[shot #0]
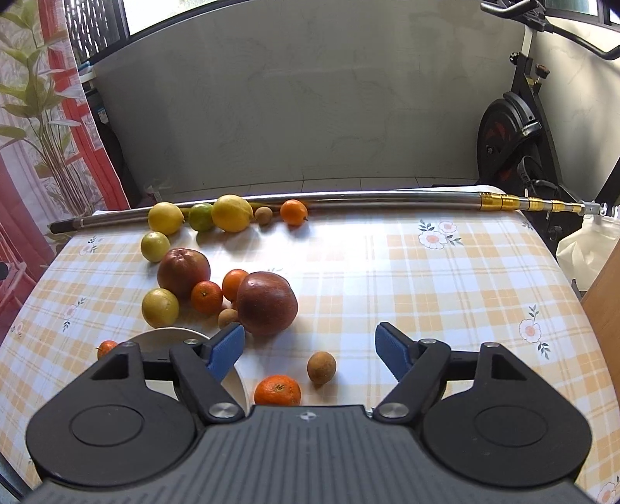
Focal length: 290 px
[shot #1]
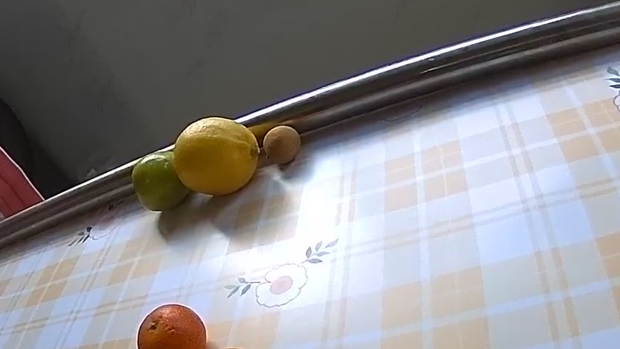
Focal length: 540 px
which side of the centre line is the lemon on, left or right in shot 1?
left
